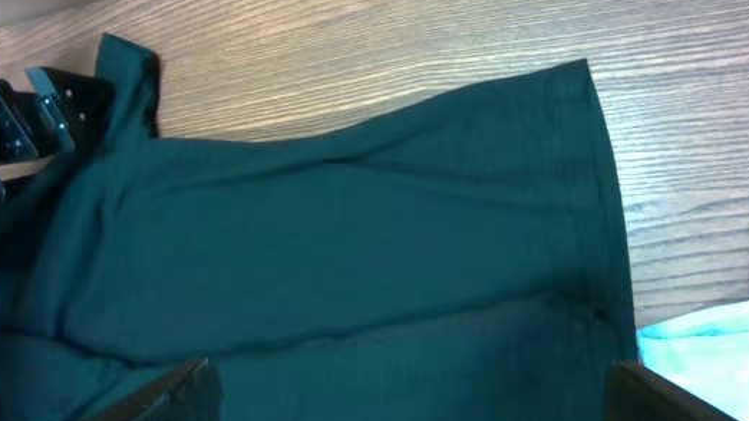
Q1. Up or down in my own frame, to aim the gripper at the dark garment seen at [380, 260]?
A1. down

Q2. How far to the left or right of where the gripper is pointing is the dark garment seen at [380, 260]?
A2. left: 0.024 m

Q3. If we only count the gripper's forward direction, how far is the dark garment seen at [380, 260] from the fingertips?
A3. ~0.239 m

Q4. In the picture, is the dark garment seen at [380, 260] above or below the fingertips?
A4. above

